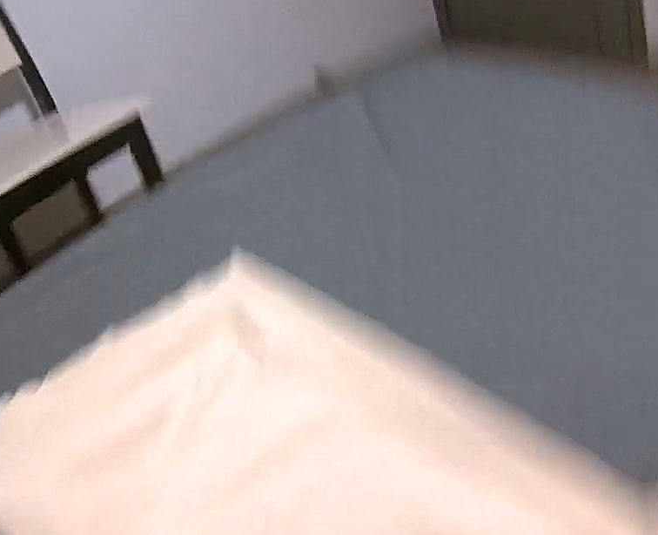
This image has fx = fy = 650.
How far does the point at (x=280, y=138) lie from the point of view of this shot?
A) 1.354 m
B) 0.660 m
B
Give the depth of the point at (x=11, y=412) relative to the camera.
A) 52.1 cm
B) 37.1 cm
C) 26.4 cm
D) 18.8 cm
B
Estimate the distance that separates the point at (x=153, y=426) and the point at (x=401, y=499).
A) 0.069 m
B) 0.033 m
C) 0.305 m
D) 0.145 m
D
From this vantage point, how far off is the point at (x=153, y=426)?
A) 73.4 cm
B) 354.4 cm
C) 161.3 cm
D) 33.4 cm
D
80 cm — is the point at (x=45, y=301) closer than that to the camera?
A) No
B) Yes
B
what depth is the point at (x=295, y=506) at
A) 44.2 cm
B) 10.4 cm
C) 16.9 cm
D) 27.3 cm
D
